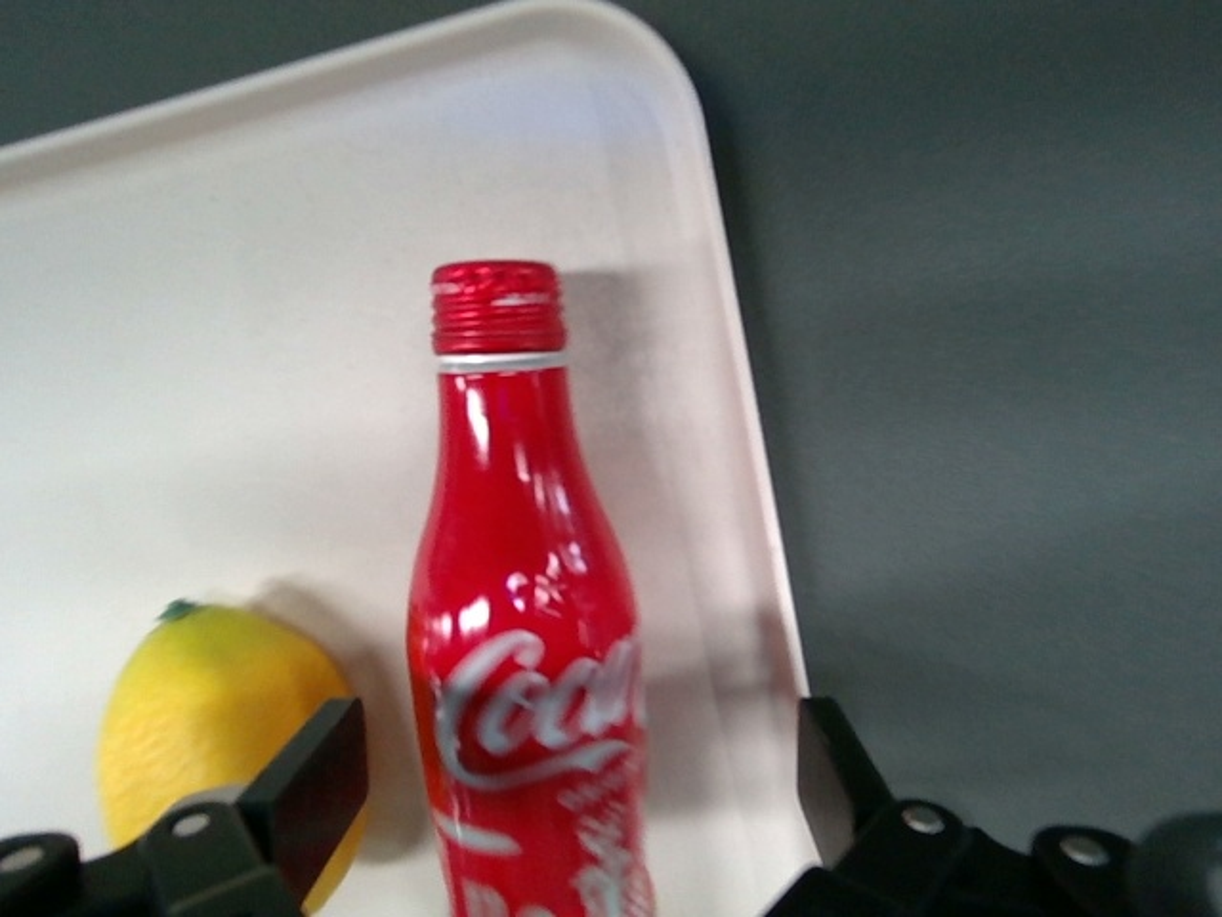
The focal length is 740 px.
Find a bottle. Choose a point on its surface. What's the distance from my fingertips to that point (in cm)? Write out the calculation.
Where the fingertips would meet: at (573, 712), depth ≈ 15.5 cm
Bottle: at (526, 633), depth ≈ 14.0 cm
Forward = object depth - fingertip depth = 14.0 - 15.5 = -1.5 cm
Right of the fingertips ≈ -0.8 cm
Down from the fingertips ≈ -2.0 cm
Total distance = √(forward² + right² + down²) = √((-1.5)² + (-0.8)² + (-2.0)²) = 2.6 cm
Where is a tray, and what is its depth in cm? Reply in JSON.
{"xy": [289, 287], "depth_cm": 18.7}
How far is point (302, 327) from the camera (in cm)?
18.8
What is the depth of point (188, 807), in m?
0.103
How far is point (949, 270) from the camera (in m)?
0.168
